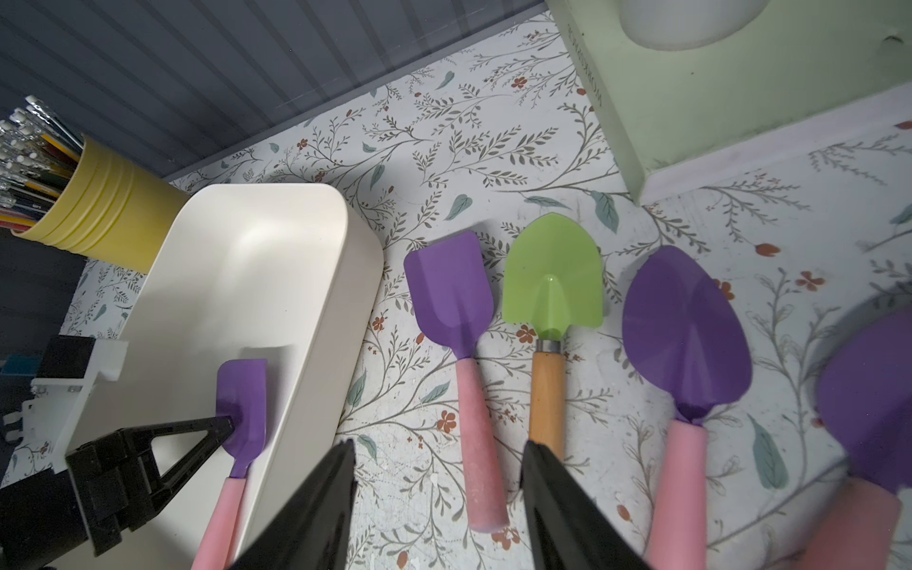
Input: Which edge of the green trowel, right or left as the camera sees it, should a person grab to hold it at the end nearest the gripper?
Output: Left.
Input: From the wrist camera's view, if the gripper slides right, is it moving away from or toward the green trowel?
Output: Toward.
